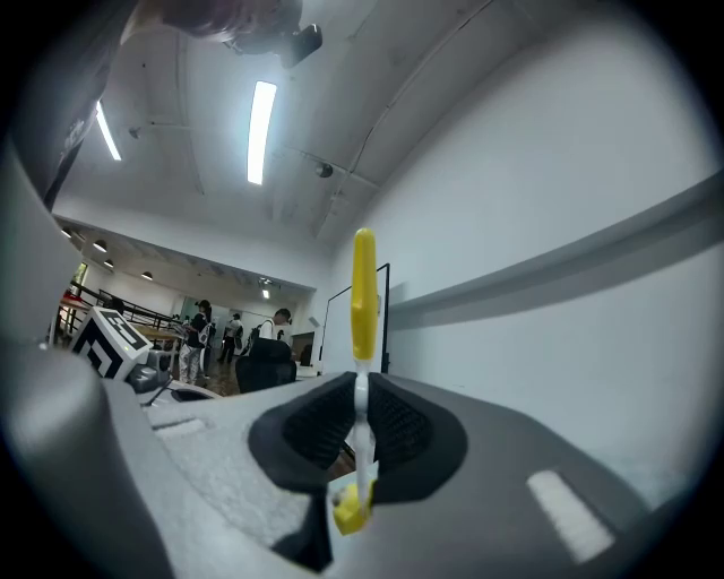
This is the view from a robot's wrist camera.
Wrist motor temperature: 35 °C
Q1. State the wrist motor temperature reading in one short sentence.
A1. The wrist motor temperature is 35 °C.

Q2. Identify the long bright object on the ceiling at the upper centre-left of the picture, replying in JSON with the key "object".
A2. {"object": "ceiling light"}

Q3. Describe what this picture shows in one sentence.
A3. A gripper with black pads holds a slim object with a yellow upper part in a white-walled room, with several people in the background.

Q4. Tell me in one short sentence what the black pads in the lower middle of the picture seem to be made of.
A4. They seem to be made of rubber or a soft plastic.

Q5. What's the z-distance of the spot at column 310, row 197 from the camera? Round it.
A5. 8 feet

